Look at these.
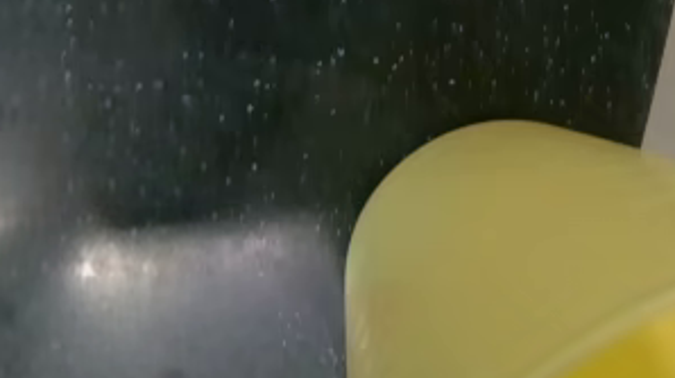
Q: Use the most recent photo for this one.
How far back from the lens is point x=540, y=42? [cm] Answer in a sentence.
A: Looking through the camera, point x=540, y=42 is about 13.8 centimeters away.
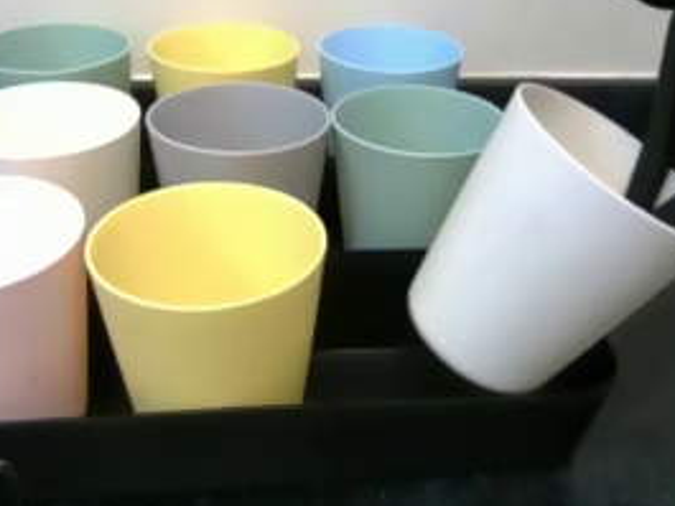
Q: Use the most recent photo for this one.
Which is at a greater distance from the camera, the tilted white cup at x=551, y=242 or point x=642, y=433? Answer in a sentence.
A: Checking the tilted white cup at x=551, y=242 against point x=642, y=433, the farther from the camera turns out to be point x=642, y=433.
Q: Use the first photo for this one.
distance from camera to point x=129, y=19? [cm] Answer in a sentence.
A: The depth at point x=129, y=19 is 12.2 centimeters.
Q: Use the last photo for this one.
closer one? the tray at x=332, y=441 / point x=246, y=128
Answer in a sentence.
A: Of the tray at x=332, y=441 and point x=246, y=128, the one in front from the camera's view is the tray at x=332, y=441.
